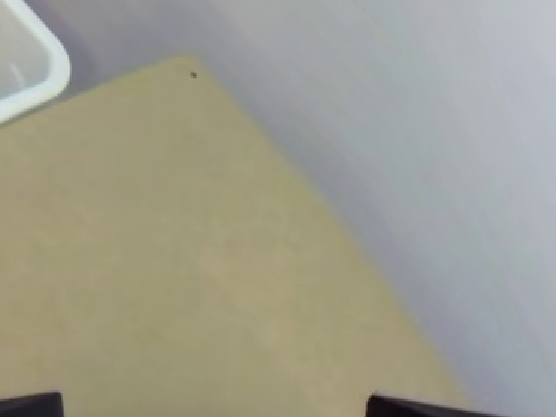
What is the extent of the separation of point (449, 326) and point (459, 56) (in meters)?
0.317

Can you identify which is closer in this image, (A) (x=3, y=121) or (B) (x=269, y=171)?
(A) (x=3, y=121)

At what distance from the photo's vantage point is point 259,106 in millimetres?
559

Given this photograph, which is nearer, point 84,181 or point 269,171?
point 84,181

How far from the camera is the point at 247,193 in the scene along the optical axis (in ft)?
1.417

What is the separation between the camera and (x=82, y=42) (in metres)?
0.596

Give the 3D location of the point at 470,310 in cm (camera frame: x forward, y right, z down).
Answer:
(57.3, 23.0, 11.3)

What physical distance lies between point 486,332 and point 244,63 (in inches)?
16.43

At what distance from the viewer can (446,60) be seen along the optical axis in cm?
46.7

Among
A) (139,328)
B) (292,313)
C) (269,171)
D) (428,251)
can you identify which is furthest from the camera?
(428,251)

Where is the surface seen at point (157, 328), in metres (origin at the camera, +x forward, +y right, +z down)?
(0.298, -0.072, 0.071)

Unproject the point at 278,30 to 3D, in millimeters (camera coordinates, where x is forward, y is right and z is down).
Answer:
(512, 4, -184)

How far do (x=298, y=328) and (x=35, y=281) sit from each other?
205mm

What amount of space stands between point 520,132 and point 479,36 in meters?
0.102

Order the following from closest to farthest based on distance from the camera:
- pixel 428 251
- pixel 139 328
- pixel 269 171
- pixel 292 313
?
pixel 139 328 < pixel 292 313 < pixel 269 171 < pixel 428 251

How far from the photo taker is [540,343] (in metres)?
0.554

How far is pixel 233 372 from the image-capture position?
0.320 m

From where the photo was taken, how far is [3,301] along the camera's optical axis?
23.7cm

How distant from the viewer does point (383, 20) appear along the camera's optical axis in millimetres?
471

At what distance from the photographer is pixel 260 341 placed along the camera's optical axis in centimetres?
35.3

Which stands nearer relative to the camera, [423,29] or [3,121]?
[3,121]

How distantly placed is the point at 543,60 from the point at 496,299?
27.4cm

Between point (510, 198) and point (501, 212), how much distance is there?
0.77 inches
